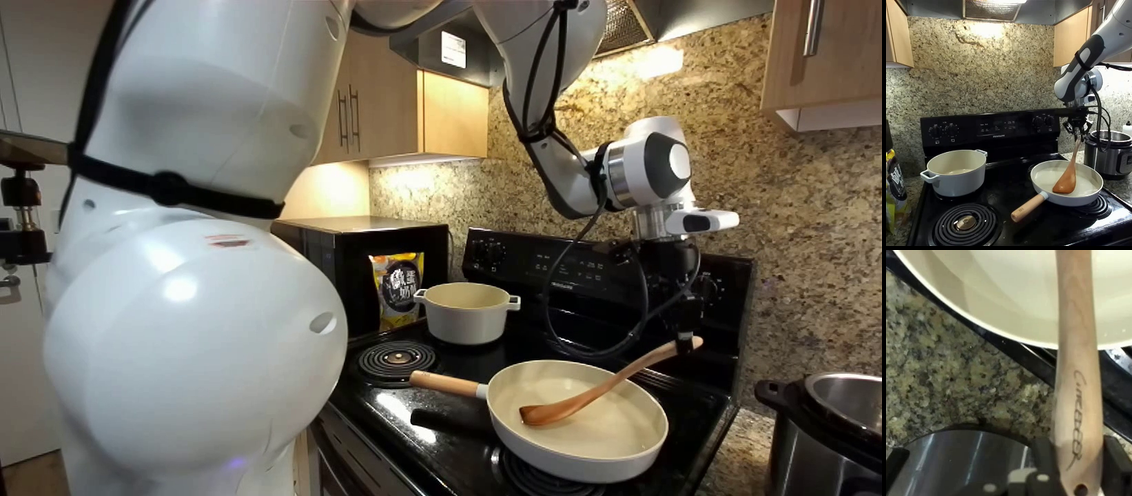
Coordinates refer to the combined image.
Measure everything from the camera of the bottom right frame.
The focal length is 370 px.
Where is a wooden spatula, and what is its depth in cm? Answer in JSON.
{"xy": [1079, 392], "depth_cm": 16.2}
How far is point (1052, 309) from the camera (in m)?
0.28
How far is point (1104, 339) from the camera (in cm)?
25.7
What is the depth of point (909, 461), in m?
0.36
